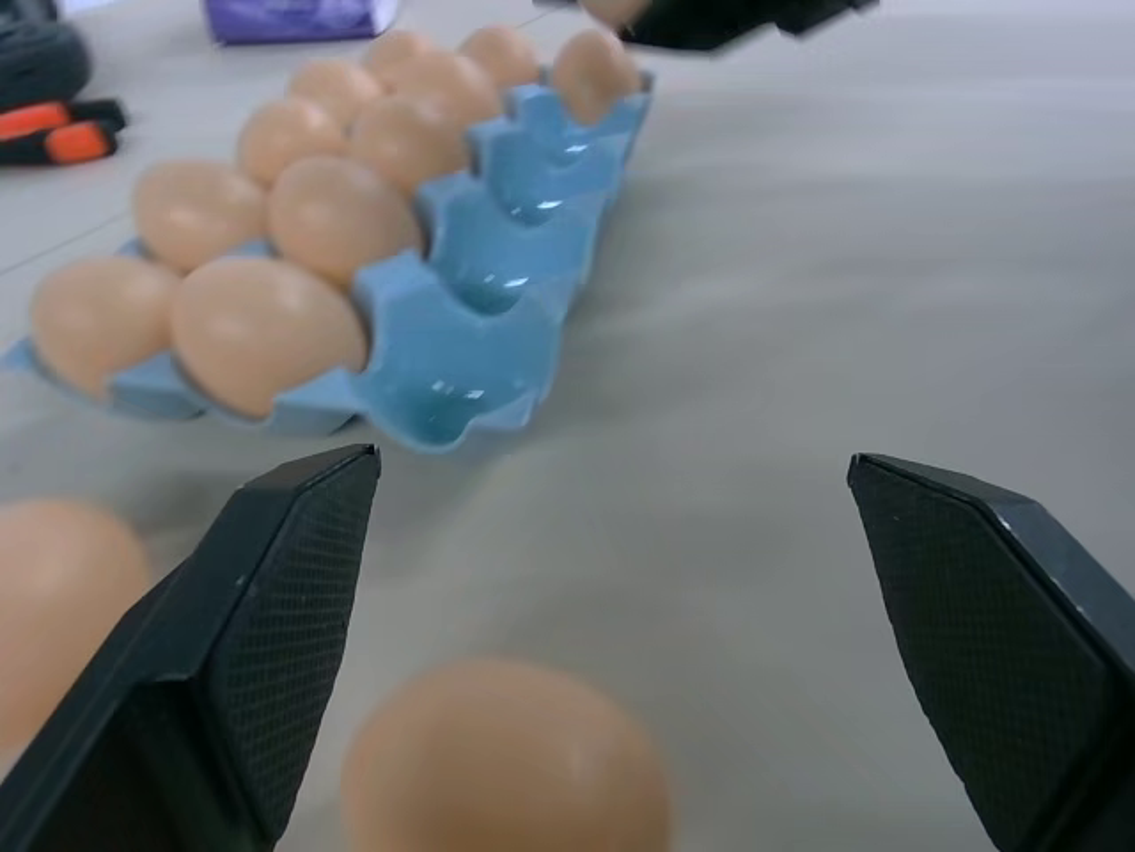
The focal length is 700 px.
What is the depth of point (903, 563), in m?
0.088
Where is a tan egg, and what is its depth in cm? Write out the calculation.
Position in the image: (199, 208)
Opposite edges: (139, 232), (253, 181)
Size in pixels = √((253 - 139)² + (232 - 181)²) = 125 px
Real size ≈ 3.6 cm
Depth = focal length × real size / size in pixels = 700 × 3.6 / 125 = 20.2 cm
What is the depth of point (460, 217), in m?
0.212
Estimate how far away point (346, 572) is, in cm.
8.8
